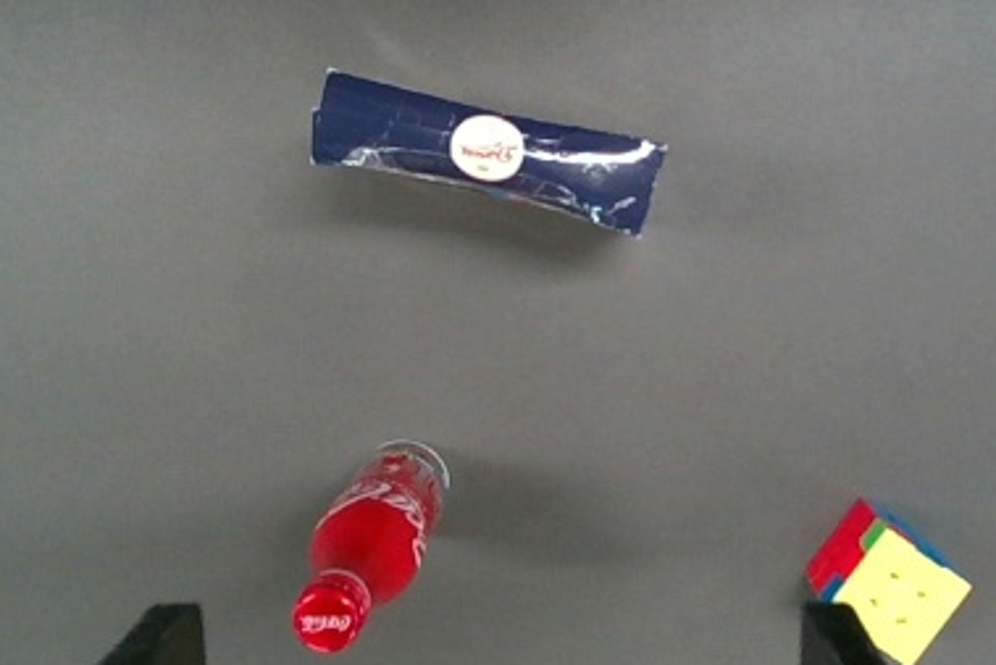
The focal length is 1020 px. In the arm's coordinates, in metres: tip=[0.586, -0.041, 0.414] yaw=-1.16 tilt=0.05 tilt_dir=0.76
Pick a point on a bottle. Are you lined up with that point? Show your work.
Bottle: pixel (371, 534)
Where the gripper would land: (558, 309)
Gap right in the picture ≈ -0.085 m
Gap up in the picture ≈ -0.090 m
Picture right, in the arm's axes = (cos(yaw), sin(yaw)) = (cos(-1.16), sin(-1.16)) = (0.399, -0.917)
Picture up, in the arm's axes = (-sin(yaw), cos(yaw)) = (0.917, 0.399)
Move = gap right * picture right + gap up * picture up = -0.085 * (0.399, -0.917) + (-0.090) * (0.917, 0.399) = (-0.116, 0.042) m
New position = tip + move = (0.586, -0.041) + (-0.116, 0.042) = (0.470, 0.001) m
Length of the move = sqrt((-0.116)^2 + 0.042^2) = 0.123 m
Lined up (within 0.02 m)? 0.123 >= 0.02, so no
